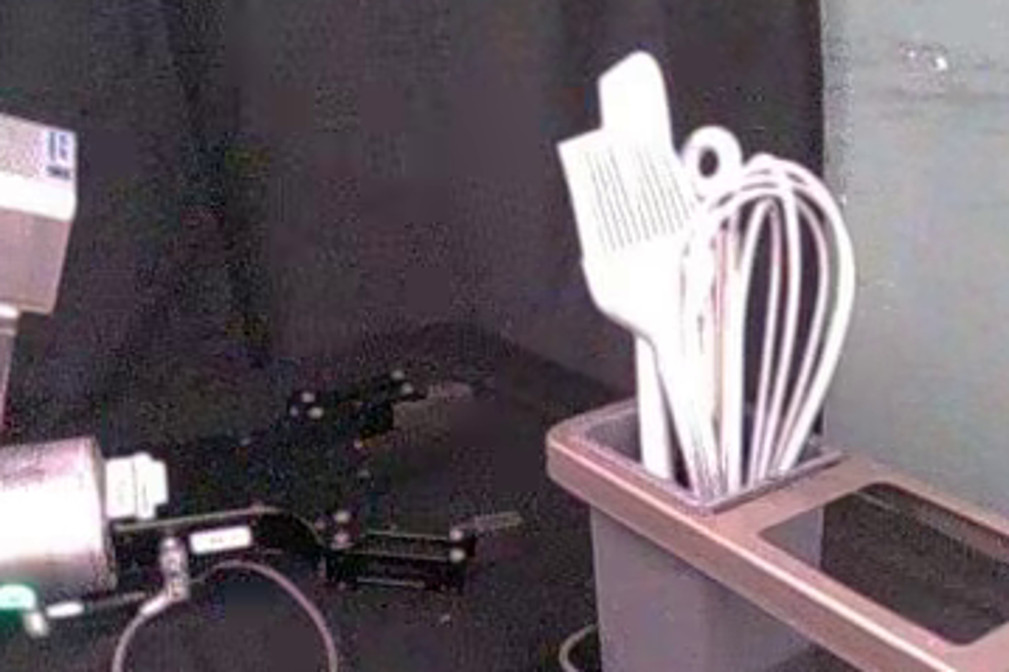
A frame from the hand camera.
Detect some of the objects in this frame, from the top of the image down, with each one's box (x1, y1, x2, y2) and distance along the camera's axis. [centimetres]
- white spatula: [599, 51, 675, 478], 31.8 cm
- white spatula: [559, 129, 717, 495], 29.5 cm

